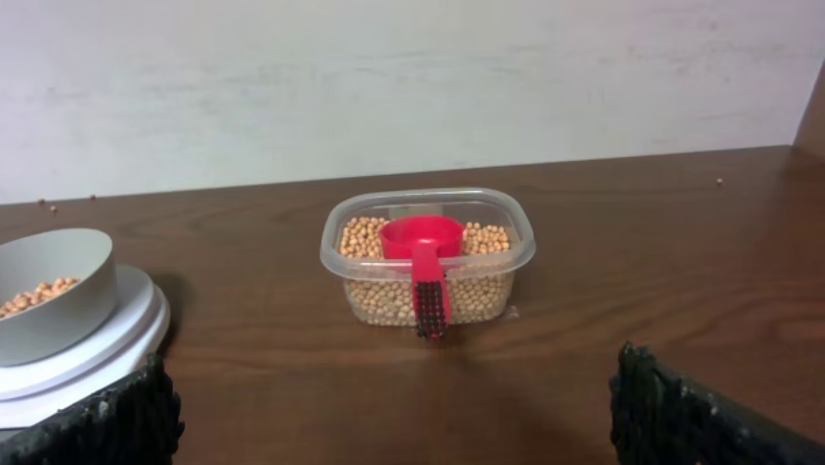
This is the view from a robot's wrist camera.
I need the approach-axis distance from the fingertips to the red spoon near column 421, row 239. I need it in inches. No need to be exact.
Approximately 10 inches.
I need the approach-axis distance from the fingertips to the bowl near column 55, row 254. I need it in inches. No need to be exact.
Approximately 10 inches.
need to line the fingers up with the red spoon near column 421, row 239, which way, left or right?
Right.
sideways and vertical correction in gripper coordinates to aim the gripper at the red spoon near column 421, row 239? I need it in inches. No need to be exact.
Right: 1 inch, then down: 3 inches.
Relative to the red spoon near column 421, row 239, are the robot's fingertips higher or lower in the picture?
The robot's fingertips are lower in the picture.
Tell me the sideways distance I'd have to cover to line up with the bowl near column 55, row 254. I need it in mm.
Left: 269 millimetres.
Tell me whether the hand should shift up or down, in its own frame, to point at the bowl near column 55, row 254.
Go down.
